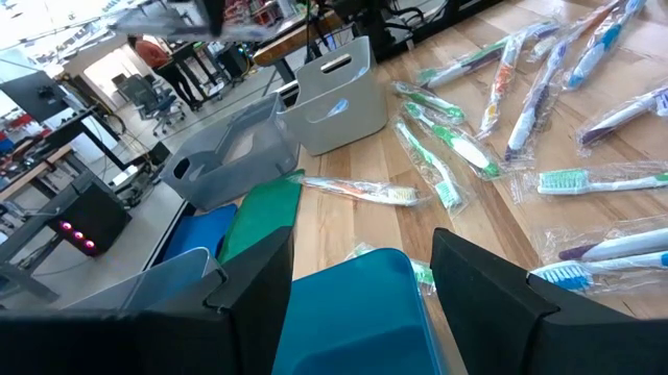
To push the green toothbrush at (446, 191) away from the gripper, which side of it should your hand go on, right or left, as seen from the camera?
Left.

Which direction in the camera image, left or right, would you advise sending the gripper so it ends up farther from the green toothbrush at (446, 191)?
Left.

